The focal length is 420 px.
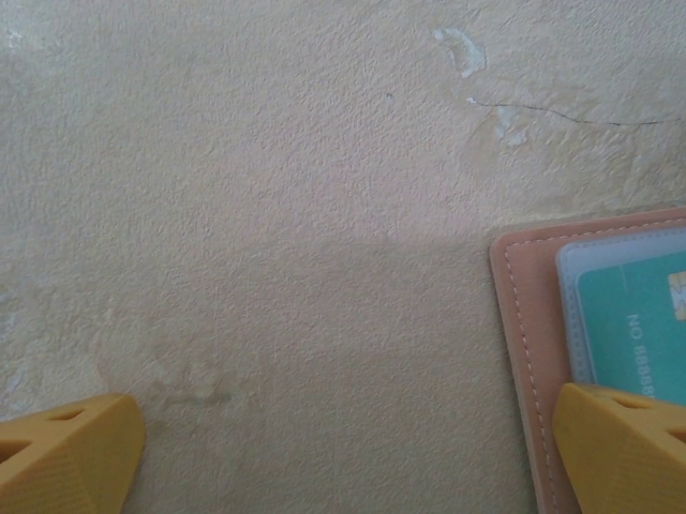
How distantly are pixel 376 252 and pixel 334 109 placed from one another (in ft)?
0.120

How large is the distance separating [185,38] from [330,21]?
3.6 centimetres

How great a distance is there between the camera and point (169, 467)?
9.6cm

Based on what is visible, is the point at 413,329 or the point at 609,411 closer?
the point at 609,411

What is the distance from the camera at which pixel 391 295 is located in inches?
3.97

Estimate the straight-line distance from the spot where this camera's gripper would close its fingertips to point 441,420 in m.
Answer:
0.025

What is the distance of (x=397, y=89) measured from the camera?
10.4 centimetres

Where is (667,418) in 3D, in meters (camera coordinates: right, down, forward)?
(0.058, 0.029, 0.073)

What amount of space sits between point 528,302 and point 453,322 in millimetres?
18

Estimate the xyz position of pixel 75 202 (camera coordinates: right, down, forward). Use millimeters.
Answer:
(-63, -12, 99)

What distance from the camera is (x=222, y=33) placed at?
0.103 meters

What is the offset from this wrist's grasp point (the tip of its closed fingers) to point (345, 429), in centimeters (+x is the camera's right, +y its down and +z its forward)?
(0.1, 0.7, 0.5)

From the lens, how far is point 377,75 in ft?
0.342

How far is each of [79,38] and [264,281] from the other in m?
0.075

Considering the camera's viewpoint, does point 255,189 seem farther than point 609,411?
Yes

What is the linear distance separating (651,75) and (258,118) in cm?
10.2

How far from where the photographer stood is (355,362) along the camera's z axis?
0.326 ft

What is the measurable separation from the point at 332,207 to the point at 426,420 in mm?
56

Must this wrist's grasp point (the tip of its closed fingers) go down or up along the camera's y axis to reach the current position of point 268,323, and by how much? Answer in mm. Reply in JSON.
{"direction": "up", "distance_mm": 18}

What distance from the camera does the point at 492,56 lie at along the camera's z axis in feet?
0.347

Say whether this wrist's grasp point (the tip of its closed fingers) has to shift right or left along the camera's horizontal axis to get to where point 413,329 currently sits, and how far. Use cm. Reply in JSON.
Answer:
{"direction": "right", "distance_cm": 1.7}

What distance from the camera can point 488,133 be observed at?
0.105 metres

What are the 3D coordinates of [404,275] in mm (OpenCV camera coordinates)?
(16, 5, 101)

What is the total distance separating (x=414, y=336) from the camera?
3.95 inches
